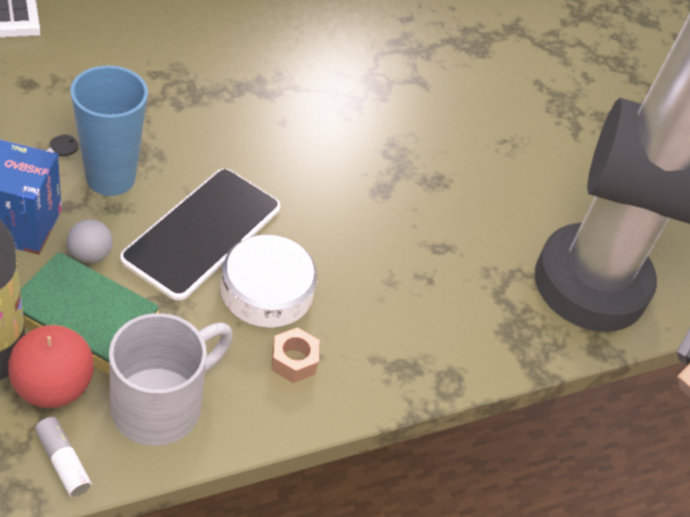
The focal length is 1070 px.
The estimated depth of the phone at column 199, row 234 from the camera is 1.00m.
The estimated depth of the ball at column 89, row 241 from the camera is 0.94m.
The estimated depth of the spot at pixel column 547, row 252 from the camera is 1.02m.
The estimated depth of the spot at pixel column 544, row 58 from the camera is 1.27m.
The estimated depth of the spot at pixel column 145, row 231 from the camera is 1.01m.
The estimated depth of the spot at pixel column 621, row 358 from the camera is 1.00m.
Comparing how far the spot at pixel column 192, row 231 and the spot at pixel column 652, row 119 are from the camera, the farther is the spot at pixel column 192, row 231.
